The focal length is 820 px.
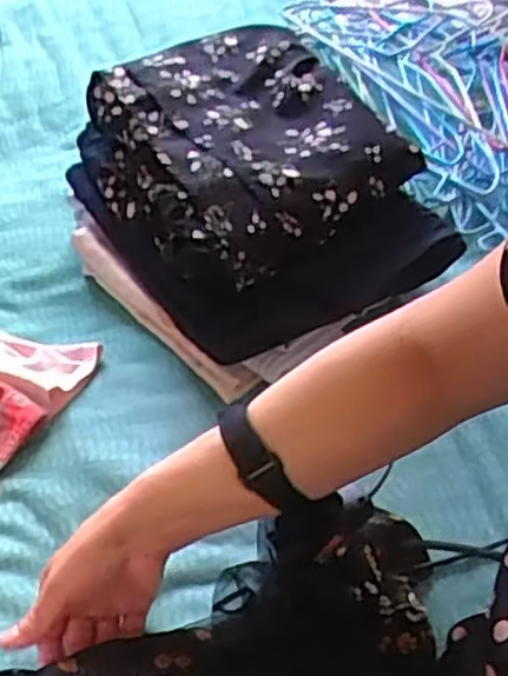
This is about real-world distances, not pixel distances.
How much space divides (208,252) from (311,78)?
0.23 m

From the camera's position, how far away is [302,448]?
0.48 m

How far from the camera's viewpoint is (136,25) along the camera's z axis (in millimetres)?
1187

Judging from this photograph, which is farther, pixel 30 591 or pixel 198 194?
pixel 198 194

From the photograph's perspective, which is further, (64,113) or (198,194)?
(64,113)

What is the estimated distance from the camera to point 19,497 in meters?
0.65

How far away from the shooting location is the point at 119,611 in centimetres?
55.3

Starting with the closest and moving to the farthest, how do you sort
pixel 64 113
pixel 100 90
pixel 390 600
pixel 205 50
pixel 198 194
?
pixel 390 600 → pixel 198 194 → pixel 100 90 → pixel 205 50 → pixel 64 113

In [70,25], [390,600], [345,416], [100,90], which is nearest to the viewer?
[345,416]

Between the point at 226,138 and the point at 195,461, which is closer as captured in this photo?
the point at 195,461

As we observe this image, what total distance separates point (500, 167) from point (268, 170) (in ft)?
0.91

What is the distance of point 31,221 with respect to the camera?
2.922 feet

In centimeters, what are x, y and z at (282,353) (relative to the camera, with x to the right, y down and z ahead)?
(2.4, 1.4, 69.7)

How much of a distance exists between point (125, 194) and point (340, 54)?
17.42 inches

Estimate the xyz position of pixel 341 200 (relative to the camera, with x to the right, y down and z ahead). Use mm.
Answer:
(73, -113, 701)

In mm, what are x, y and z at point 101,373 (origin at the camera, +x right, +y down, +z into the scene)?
(-135, 33, 734)

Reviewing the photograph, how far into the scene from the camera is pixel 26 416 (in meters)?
0.68

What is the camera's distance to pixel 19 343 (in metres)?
0.77

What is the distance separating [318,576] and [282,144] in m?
0.38

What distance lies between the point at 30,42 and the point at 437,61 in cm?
55.7

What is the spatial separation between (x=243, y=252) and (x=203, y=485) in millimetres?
224

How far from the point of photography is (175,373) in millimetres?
728

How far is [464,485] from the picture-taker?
63.0 centimetres
